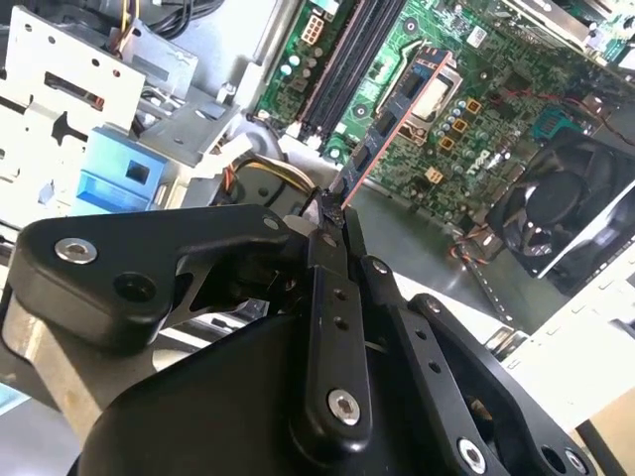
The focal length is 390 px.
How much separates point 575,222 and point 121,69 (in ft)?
0.917

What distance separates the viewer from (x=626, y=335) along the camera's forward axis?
0.492 m

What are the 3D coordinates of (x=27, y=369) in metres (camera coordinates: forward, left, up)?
(0.073, 0.054, -0.025)

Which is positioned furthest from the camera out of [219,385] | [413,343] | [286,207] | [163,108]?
[286,207]

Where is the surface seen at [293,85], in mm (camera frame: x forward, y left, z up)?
(327, 19, 127)

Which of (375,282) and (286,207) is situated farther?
(286,207)

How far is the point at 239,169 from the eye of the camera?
375 millimetres

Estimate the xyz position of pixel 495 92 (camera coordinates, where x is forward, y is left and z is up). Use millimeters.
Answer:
(336, -155, 125)

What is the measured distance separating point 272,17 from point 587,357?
0.553m

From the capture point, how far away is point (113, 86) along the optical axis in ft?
0.636

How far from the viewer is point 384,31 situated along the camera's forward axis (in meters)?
0.308

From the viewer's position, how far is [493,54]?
321 millimetres

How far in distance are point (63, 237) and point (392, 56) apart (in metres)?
0.310

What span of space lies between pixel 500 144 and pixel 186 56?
0.278m

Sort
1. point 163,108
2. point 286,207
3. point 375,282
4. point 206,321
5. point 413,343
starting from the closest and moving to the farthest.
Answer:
point 413,343 < point 375,282 < point 206,321 < point 163,108 < point 286,207

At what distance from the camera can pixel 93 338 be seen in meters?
0.066

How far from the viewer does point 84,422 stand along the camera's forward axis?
6.1 cm

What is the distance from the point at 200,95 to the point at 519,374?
12.99 inches

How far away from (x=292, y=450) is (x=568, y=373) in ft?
1.959

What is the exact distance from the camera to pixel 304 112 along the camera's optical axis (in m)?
0.323

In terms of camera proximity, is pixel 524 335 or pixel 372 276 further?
pixel 524 335

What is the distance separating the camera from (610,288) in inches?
9.58

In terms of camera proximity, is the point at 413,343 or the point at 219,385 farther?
the point at 413,343
